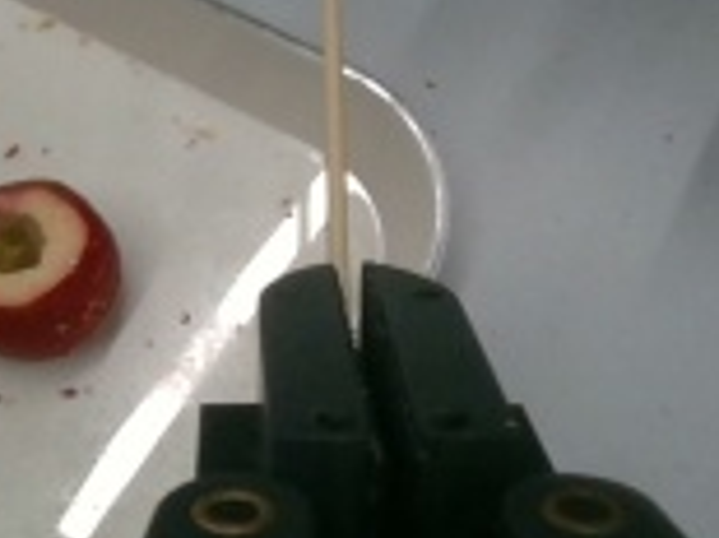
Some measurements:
- Ranking pixel x=656, y=535 and the white counter @ x=702, y=243 by distance from the camera, which comes out farther? Tell me briefly.
- Probably the white counter @ x=702, y=243.
- What's the camera's distance to pixel x=424, y=303? Roughly is fine. Tell me briefly.
- Roughly 10 cm from the viewpoint.
- How far away from the viewer does pixel x=419, y=442 sit? Roughly is fine. Answer in a sentence.
- Pixel x=419, y=442 sits about 8 cm away.
- How much distance separates the camera from pixel x=57, y=20? Roughly is fine. Answer in a sentence.
- It's about 19 cm away.
- Which of these two is further from the camera: pixel x=517, y=127, pixel x=568, y=507? Answer in a sentence.
- That's pixel x=517, y=127.
- Say the depth of pixel x=30, y=104. Roughly is fine. Answer in a sentence.
- It's about 18 cm away.
- distance from the white counter @ x=702, y=243 to pixel x=656, y=535? Roughly is fine. Answer in a sentence.
- The distance is about 13 cm.
